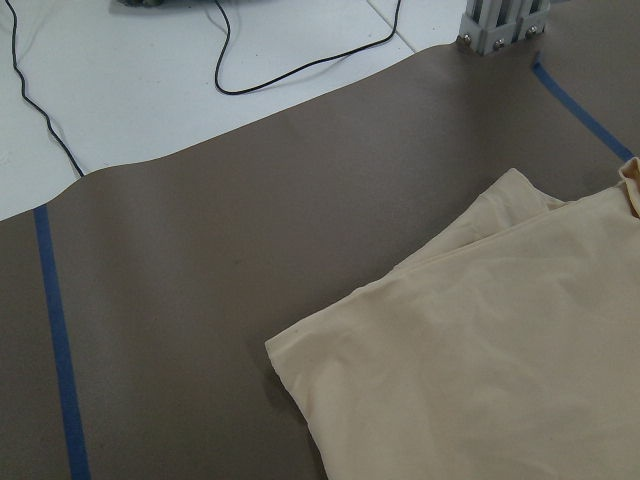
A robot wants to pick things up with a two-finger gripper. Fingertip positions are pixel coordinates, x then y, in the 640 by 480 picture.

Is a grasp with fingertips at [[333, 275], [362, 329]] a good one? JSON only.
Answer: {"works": true}

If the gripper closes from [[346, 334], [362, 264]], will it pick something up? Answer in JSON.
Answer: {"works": false, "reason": "slips"}

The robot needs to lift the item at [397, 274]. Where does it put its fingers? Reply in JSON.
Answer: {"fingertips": [[342, 282], [365, 315]]}

